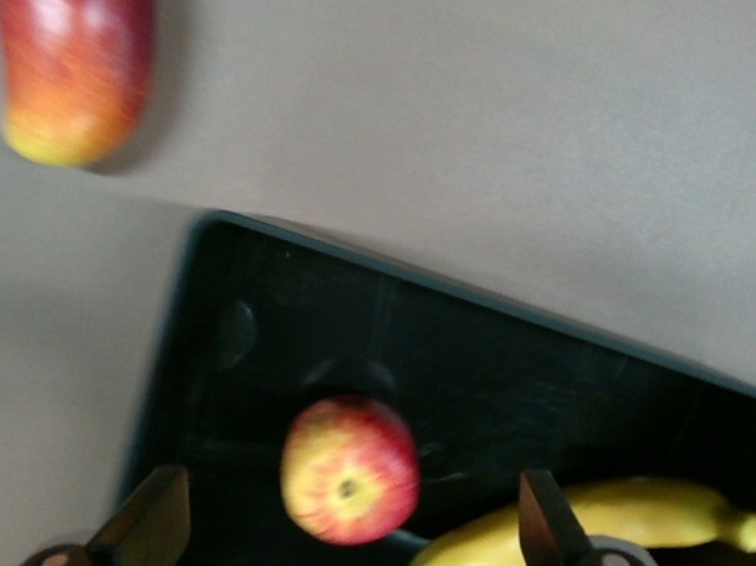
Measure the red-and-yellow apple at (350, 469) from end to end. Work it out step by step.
Physical size ≈ 7.7 cm
Edge pixels: (350, 395), (350, 544)
Size in the image = 544 - 395 = 149 px
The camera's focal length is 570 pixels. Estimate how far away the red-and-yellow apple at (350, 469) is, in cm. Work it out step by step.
Distance = focal length * physical size / size in the image = 570 * 7.7 / 149 = 29.5 cm
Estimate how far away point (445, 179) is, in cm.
31.9
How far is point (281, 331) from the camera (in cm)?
32.8
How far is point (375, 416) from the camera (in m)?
0.30
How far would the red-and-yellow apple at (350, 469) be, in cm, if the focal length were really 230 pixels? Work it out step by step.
Distance = focal length * physical size / size in the image = 230 * 7.7 / 149 = 11.9 cm
